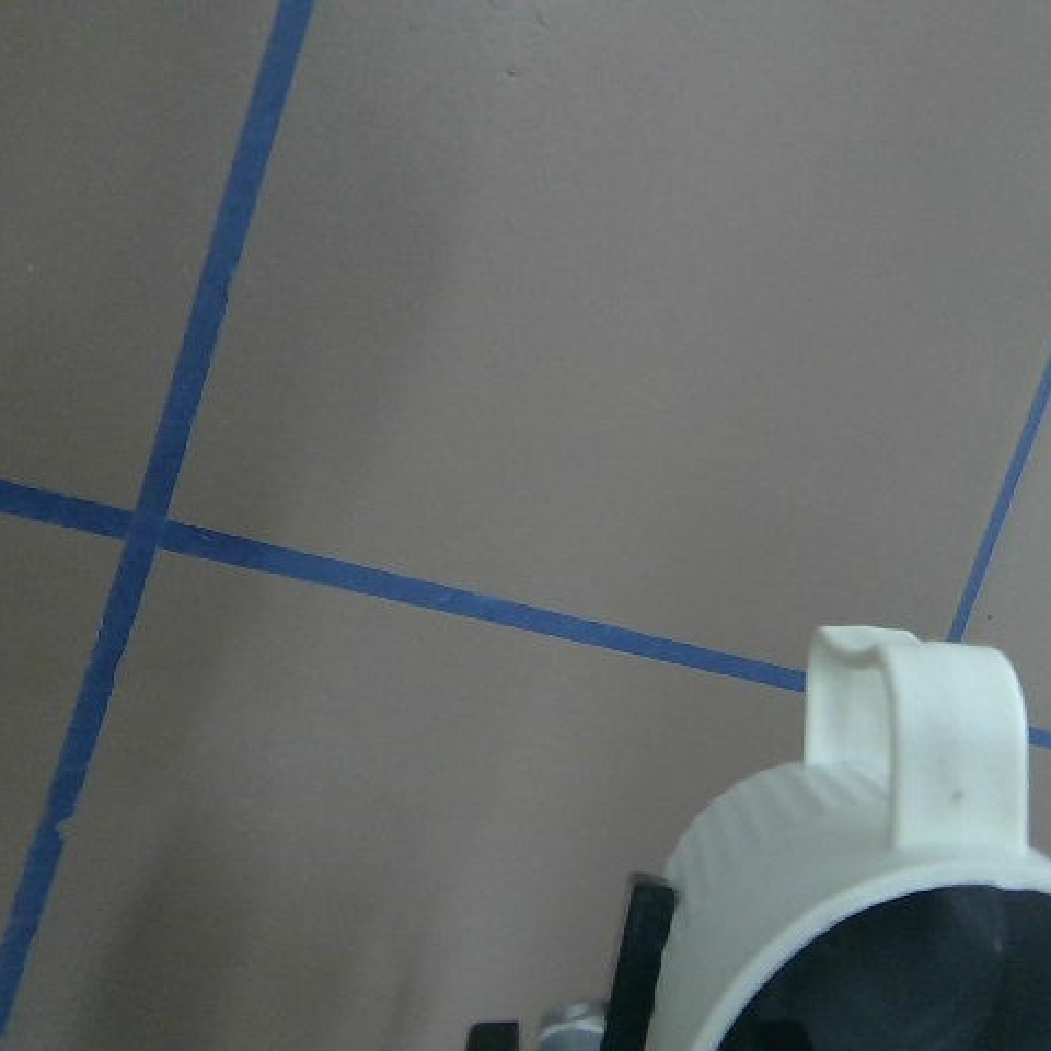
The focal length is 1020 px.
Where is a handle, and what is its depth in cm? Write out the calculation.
Pixel: (929, 712)
Opposite edges: (914, 848), (918, 640)
Span in the image = √((918 − 914)² + (848 − 640)²) = 208 px
True span ≈ 3.1 cm
Depth = focal length × true span ÷ span in the image = 1020 × 3.1 ÷ 208 = 15.2 cm
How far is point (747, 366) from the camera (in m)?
0.43
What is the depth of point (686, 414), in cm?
41.9
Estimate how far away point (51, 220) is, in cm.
29.8
